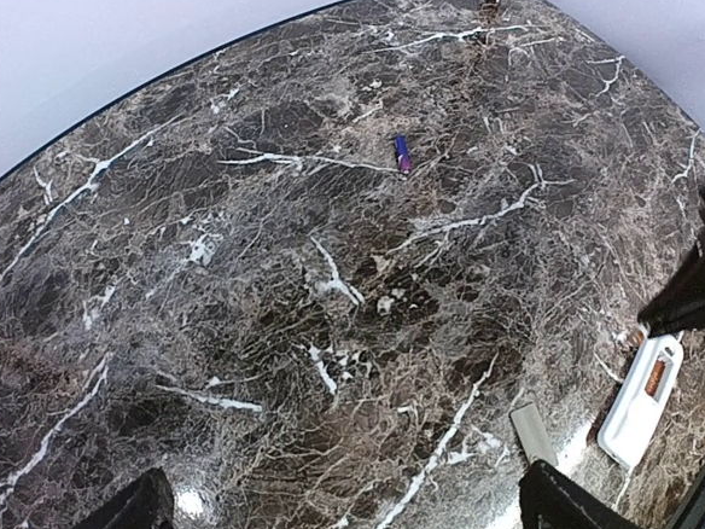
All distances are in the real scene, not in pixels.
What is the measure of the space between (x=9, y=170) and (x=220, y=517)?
465 millimetres

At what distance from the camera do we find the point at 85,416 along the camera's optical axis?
266 mm

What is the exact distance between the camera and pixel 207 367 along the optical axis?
0.960 ft

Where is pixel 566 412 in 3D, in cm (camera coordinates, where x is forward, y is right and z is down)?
(29.3, 17.6, 11.9)

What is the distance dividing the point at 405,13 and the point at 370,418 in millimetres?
518

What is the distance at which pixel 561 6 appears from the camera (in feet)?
2.071

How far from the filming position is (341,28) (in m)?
0.481

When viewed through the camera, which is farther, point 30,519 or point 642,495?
point 642,495

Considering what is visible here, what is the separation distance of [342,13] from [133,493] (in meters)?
0.580

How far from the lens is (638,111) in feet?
1.537

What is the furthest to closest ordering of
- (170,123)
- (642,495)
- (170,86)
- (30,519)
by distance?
(170,86) > (170,123) > (642,495) > (30,519)

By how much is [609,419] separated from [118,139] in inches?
21.27

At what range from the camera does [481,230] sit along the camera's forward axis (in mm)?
359

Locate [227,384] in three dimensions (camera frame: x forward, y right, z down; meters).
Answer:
(0.289, -0.092, 0.089)

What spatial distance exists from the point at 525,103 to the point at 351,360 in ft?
1.196

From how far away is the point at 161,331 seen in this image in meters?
0.302

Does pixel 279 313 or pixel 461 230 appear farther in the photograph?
pixel 461 230

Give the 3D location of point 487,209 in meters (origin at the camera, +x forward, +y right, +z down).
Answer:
(0.369, 0.125, -0.051)

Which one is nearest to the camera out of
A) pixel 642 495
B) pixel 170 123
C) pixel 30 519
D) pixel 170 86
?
pixel 30 519

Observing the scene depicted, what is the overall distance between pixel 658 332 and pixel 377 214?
0.798 feet

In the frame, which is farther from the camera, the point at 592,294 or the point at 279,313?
the point at 592,294

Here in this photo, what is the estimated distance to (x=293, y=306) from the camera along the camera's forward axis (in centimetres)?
31.9

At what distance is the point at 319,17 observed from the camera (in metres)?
0.491
